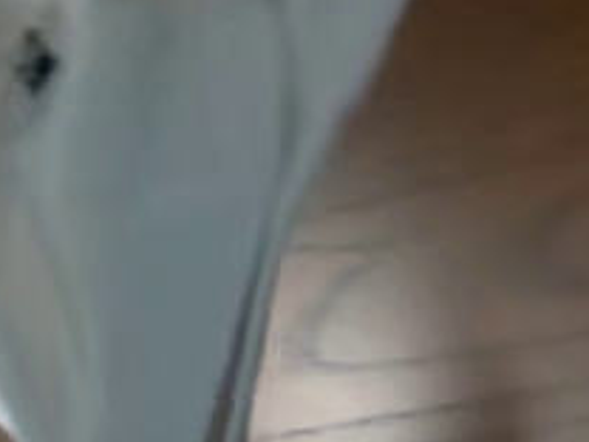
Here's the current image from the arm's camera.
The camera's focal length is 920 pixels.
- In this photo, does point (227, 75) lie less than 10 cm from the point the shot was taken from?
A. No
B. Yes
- A. No
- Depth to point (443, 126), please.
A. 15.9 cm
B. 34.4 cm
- B. 34.4 cm
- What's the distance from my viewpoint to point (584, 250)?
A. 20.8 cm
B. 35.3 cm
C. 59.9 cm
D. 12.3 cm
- B. 35.3 cm
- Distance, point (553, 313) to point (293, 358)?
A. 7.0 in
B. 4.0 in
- B. 4.0 in
